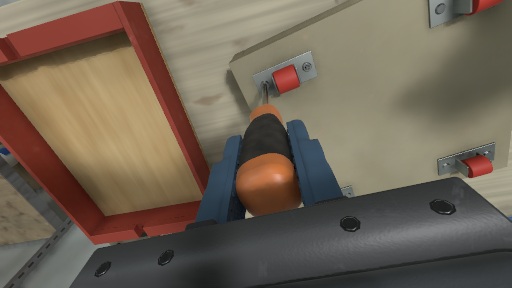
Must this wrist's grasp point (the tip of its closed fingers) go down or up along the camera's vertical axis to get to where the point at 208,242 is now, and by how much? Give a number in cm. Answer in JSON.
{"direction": "down", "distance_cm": 3.0}

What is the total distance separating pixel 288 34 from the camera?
264 millimetres

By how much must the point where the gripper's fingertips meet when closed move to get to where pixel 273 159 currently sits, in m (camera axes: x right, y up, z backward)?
(0.001, -0.009, 0.049)

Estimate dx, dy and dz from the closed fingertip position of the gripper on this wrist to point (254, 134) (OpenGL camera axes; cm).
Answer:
(-0.8, 0.3, 2.0)

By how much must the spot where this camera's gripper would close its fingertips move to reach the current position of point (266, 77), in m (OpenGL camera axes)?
(0.005, 0.079, -0.126)

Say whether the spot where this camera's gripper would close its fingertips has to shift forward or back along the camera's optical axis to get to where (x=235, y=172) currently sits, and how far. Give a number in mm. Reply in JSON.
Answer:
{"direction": "back", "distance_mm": 37}

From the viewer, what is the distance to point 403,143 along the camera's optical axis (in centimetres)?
32.4

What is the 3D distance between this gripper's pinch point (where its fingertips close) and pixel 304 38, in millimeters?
165

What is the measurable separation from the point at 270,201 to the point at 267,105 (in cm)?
9.3

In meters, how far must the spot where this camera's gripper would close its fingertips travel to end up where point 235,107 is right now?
0.234

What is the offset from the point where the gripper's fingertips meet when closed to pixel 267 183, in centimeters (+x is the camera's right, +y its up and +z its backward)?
(-0.2, -1.9, 5.4)

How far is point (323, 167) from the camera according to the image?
96 mm

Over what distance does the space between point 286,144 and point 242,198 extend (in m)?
0.039

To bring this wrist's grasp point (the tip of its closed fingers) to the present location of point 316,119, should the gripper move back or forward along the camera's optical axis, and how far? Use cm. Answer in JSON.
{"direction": "forward", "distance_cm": 15.5}

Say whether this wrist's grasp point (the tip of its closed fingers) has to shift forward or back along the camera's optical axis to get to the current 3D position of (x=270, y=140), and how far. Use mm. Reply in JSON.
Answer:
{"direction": "back", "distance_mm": 34}

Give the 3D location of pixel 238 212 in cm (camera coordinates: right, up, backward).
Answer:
(-0.8, -3.1, -10.2)

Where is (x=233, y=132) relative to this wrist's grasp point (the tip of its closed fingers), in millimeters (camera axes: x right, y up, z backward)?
(-47, 18, -246)

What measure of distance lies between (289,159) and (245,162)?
21mm

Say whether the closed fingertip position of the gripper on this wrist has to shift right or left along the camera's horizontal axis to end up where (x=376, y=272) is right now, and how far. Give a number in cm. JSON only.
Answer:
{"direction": "right", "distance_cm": 1.7}

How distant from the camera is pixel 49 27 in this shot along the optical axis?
266 mm
